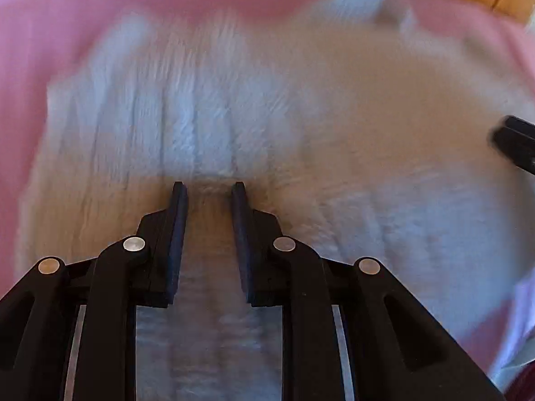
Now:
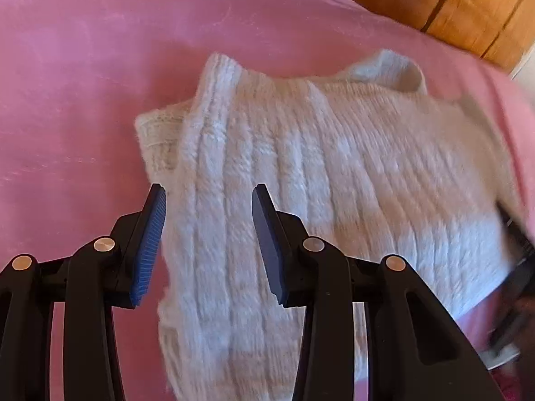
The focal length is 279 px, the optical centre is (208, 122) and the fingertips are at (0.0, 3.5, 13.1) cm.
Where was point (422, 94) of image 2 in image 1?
[405, 29]
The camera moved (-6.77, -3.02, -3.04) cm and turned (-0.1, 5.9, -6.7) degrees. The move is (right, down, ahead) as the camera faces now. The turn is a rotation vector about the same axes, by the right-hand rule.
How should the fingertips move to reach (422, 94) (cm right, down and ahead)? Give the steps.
In image 1: (405, 29)
Lens distortion: too large to triangulate
Depth by eye ≈ 24.1 cm
Right of the camera ≈ 23.6 cm
Down from the camera ≈ -3.1 cm
From the fingertips = (right, down, depth) - fingertips = (23.6, -3.1, 24.1) - (0.0, 3.5, 13.1) = (23.6, -6.6, 11.0) cm
Would closing now pinch that exact spot? no
